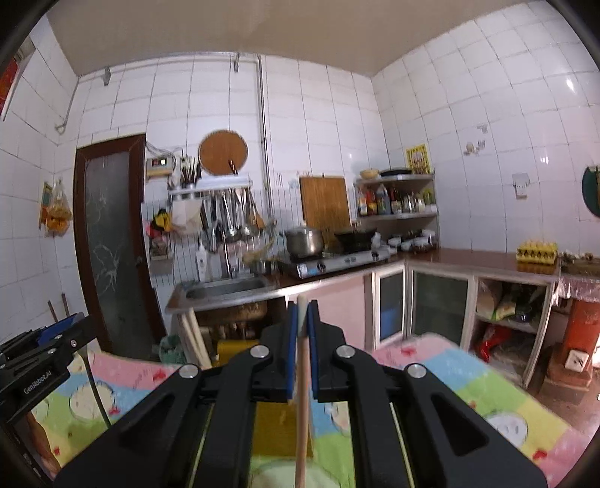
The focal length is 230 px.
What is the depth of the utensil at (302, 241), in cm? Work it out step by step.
True span ≈ 23.2 cm
Edges: (286, 245), (322, 237)
Span in the image = sqrt((322 - 286)^2 + (245 - 237)^2) = 37 px
Depth = focal length * true span / span in the image = 230 * 23.2 / 37 = 144.2 cm
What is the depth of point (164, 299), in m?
1.42
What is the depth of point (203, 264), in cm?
146.8
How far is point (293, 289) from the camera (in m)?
1.18
